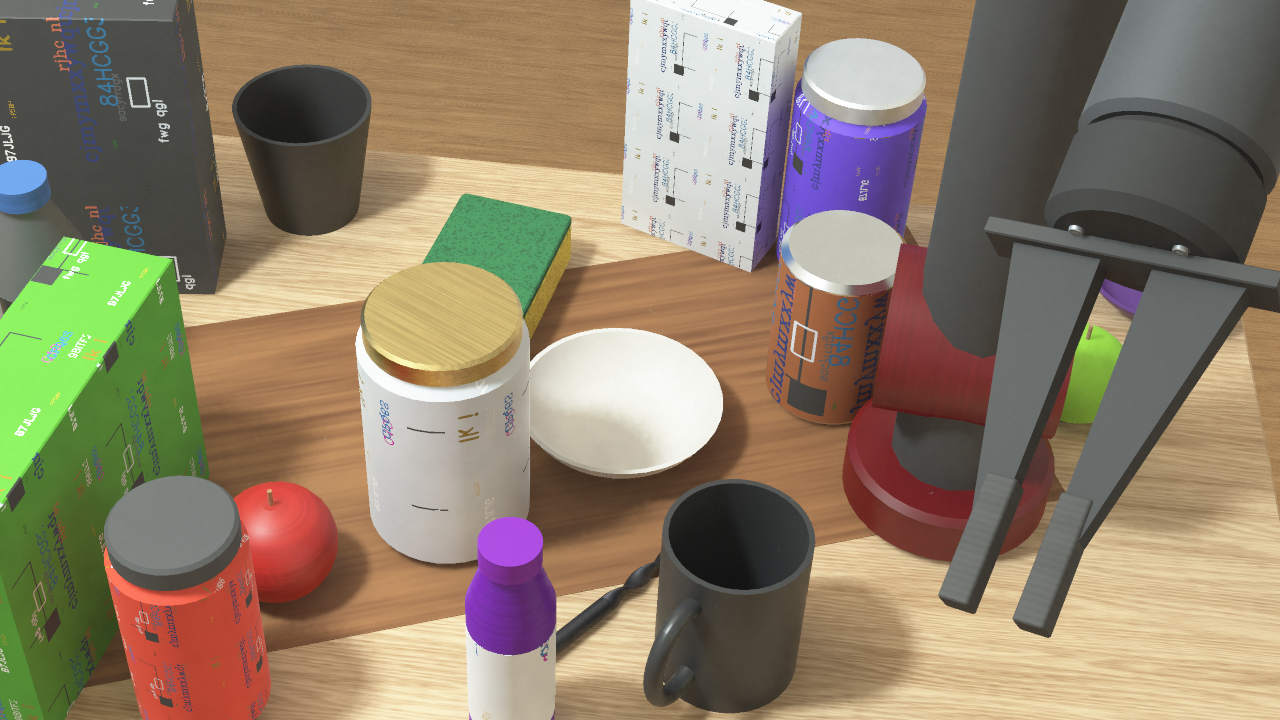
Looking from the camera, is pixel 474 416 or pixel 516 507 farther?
pixel 516 507

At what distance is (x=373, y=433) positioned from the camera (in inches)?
38.34

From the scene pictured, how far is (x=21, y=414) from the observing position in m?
0.871

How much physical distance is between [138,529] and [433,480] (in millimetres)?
168

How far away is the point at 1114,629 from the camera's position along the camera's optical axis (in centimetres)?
101.3

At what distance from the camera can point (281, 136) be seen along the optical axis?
1.237m

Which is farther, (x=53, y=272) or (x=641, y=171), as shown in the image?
(x=641, y=171)

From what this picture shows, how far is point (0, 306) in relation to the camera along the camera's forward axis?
1.030m

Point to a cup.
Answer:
(311, 171)

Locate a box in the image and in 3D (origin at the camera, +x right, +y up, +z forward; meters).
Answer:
[708, 123], at (0.042, 0.145, 1.153)

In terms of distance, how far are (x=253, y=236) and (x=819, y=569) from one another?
44.2 centimetres

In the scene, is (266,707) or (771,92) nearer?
(266,707)

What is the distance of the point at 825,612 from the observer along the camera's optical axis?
1.013m

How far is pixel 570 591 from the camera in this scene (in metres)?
1.016

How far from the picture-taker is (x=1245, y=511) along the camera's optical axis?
1.080 m

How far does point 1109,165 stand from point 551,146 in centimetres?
216.9

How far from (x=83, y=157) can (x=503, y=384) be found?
0.328m

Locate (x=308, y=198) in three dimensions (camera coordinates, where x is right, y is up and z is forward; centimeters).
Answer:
(-21.1, 10.3, 119.5)

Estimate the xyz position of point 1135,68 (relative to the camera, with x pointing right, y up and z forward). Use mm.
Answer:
(154, 91, 586)
